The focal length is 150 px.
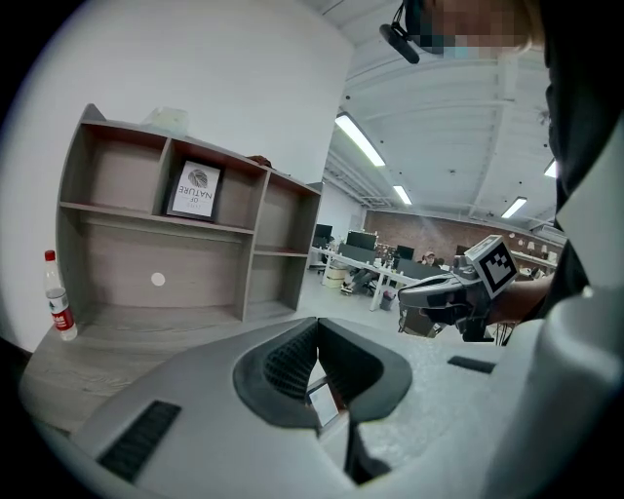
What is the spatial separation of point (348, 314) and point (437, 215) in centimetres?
401.9

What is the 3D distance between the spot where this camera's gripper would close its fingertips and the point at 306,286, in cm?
284.3

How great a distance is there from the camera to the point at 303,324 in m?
0.10

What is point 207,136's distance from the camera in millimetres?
364

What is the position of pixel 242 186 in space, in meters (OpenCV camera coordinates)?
(-0.270, -0.229, 0.506)

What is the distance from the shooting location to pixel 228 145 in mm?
423

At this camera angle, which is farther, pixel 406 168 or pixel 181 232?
pixel 406 168

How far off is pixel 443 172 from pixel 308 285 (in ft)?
11.69

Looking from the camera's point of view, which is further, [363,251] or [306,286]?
[306,286]

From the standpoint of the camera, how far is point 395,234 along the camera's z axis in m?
4.46

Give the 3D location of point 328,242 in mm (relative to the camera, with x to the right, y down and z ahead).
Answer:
(331, -105, 3306)

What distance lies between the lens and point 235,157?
0.36m

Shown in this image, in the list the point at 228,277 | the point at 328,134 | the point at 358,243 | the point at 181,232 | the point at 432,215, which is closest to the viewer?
the point at 181,232

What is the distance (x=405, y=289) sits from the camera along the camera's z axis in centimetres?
22.4

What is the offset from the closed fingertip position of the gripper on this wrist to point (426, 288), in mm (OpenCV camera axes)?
(169, 13, 83)

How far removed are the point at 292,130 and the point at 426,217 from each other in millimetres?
4879

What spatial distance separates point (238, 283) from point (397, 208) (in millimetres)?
5163

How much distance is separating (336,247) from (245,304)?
280.2 centimetres

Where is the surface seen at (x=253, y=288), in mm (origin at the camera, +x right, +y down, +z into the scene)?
(-270, 192, 629)

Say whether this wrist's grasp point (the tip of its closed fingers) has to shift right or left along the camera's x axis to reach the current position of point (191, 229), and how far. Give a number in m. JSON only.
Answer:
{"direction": "left", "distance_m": 0.423}

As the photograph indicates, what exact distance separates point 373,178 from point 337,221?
1726mm

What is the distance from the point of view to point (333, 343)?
83mm

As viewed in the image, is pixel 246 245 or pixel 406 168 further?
pixel 406 168

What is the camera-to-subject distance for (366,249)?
99.47 inches

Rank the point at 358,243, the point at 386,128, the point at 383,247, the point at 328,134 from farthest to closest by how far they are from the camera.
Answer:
the point at 358,243, the point at 383,247, the point at 386,128, the point at 328,134

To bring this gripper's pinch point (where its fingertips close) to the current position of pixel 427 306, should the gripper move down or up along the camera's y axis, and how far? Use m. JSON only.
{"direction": "down", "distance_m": 0.038}

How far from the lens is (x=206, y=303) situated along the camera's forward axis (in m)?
0.49
